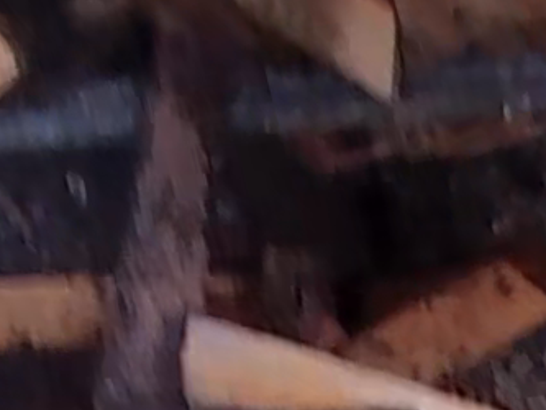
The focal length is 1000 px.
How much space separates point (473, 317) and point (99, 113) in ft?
1.033

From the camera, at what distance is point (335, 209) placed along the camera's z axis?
0.895 m

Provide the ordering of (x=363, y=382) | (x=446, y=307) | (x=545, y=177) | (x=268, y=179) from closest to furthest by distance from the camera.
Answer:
(x=363, y=382)
(x=446, y=307)
(x=268, y=179)
(x=545, y=177)

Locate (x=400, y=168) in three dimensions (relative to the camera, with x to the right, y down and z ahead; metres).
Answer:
(0.116, -0.033, 0.922)

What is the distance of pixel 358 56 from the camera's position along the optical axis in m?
0.686

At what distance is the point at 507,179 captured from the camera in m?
0.948

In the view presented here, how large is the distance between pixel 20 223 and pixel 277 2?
31.9 cm

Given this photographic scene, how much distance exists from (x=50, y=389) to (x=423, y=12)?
0.489 meters

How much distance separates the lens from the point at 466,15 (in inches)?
38.60

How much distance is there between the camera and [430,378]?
0.734 meters

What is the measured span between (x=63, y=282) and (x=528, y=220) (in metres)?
0.426

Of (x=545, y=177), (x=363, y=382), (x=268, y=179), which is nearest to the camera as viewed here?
(x=363, y=382)

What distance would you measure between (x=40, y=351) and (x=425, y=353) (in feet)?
1.041

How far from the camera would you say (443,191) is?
0.934 meters

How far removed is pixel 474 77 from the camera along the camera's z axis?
2.342ft

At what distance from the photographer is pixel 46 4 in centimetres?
141.0

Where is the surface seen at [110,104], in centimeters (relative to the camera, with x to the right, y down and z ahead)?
(-11.6, -7.2, 71.0)

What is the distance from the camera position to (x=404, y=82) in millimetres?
697

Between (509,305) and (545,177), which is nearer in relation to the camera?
(509,305)

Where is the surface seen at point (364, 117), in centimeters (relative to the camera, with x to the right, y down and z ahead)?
(6.6, -6.3, 72.6)

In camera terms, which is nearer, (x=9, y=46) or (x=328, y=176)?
(x=9, y=46)

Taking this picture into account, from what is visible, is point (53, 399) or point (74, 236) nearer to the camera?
point (53, 399)

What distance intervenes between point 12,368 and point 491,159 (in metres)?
0.475
